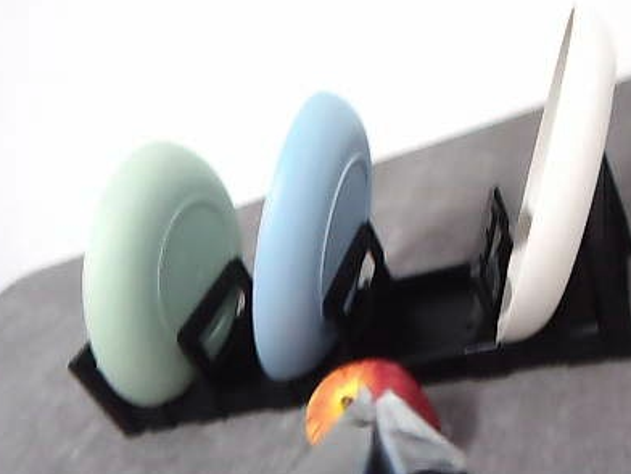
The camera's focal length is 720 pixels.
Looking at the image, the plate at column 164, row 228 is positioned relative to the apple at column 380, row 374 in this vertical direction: up.
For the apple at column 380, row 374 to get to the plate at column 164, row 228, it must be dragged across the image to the left.
